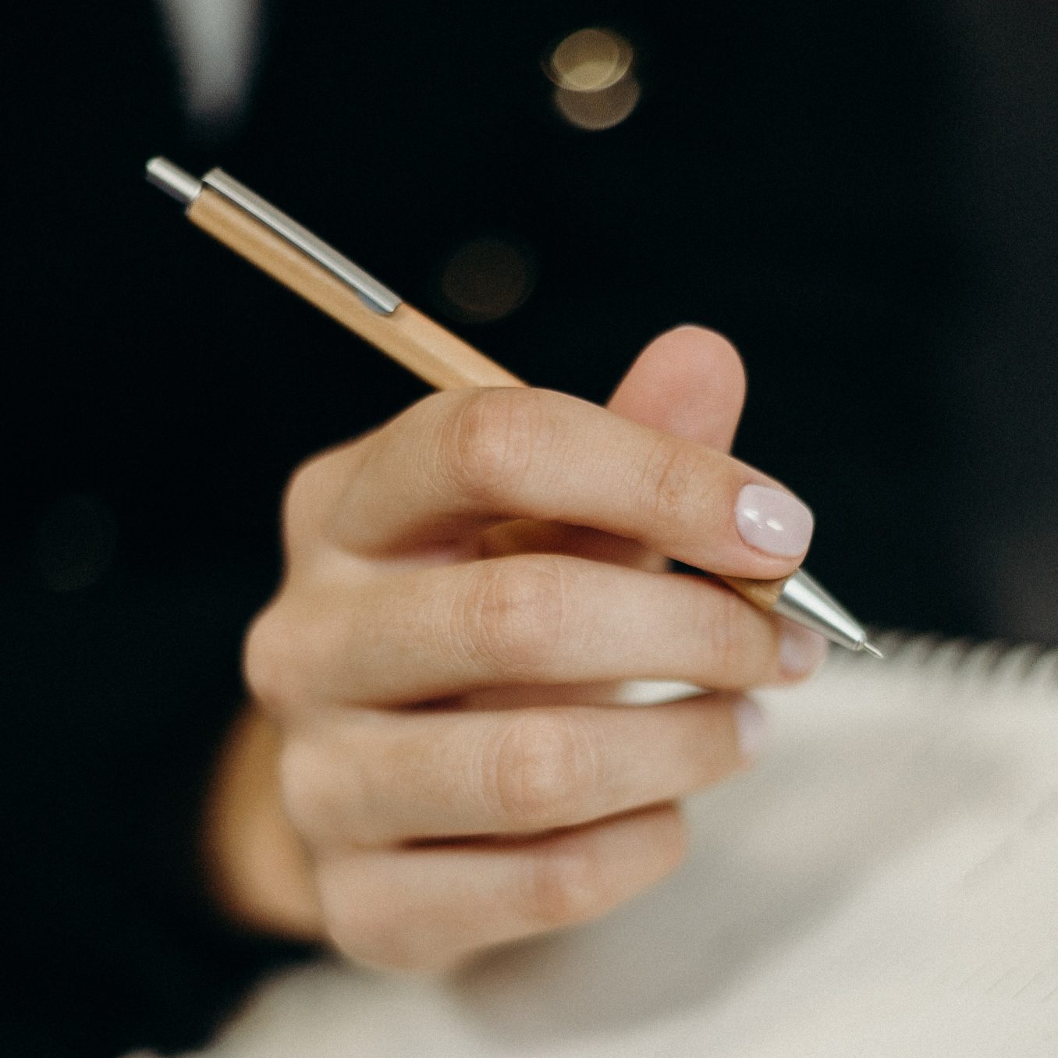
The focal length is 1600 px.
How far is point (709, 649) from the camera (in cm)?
24.8
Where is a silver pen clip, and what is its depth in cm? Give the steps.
Location: (274, 224)
Endpoints: (152, 158), (400, 302)
Size in pixels = √((400 - 152)² + (302 - 158)²) = 287 px
True size ≈ 4.5 cm
Distance from the camera = focal length · true size / size in pixels = 1600 · 4.5 / 287 = 25.1 cm
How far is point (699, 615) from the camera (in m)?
0.246
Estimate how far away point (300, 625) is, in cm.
26.6
